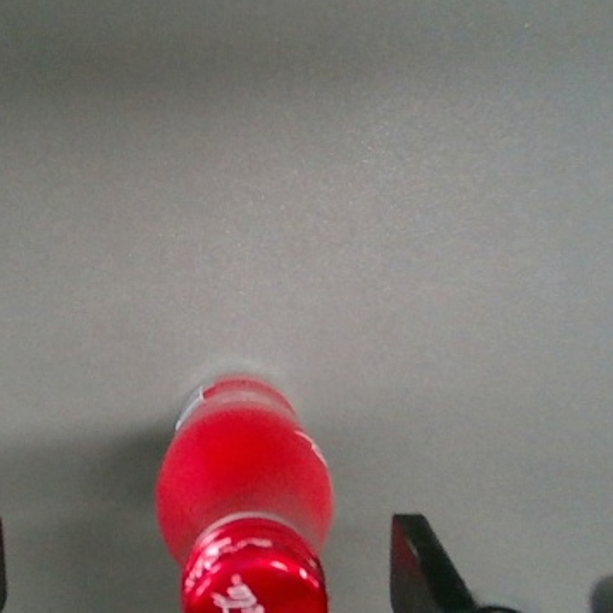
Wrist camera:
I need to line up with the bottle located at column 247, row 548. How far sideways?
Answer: 13 millimetres right
